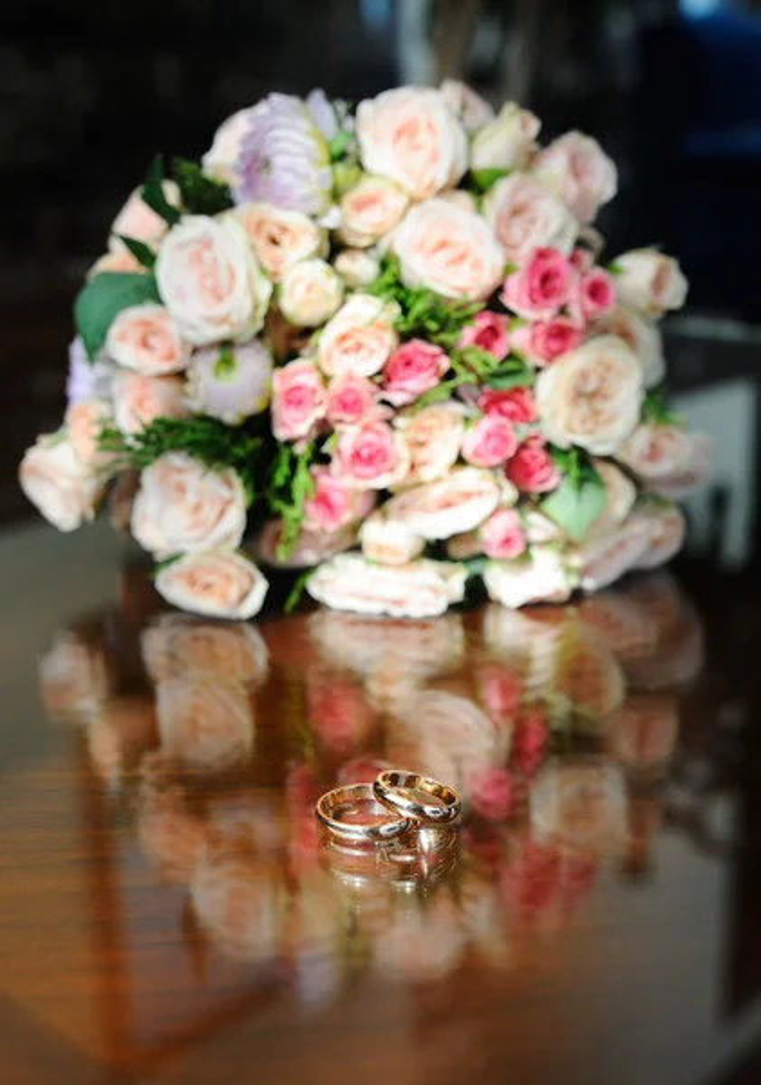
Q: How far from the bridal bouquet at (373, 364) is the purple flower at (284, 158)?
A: 0.105 meters
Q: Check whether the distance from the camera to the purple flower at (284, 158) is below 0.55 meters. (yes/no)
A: No
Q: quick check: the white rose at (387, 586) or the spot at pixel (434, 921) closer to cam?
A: The spot at pixel (434, 921)
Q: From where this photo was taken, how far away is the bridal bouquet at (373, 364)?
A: 0.939 meters
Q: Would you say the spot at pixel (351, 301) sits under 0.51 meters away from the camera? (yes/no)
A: No
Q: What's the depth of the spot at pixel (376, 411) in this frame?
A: 0.948 meters
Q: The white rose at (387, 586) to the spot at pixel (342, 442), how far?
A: 0.068 meters
